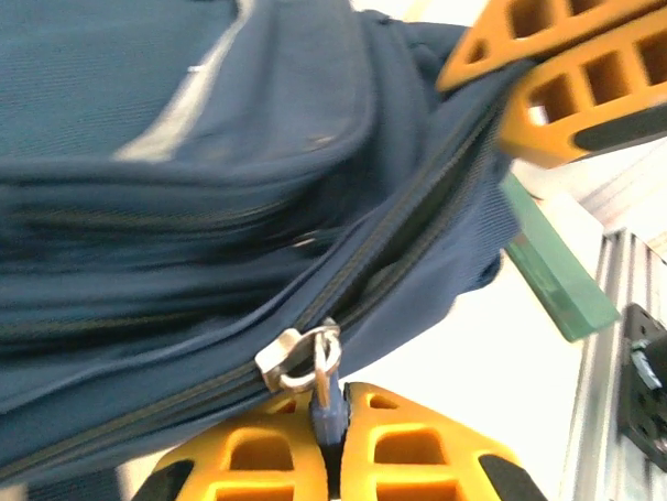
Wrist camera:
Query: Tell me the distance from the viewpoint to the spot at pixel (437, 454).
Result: roughly 6.6 cm
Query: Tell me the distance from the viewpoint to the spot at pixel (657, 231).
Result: roughly 64.6 cm
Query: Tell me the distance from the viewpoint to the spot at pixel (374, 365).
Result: roughly 27.7 cm
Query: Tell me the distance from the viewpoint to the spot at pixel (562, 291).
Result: roughly 40.1 cm
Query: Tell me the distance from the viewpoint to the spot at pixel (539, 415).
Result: roughly 32.2 cm
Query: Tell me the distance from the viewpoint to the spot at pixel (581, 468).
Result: roughly 31.5 cm
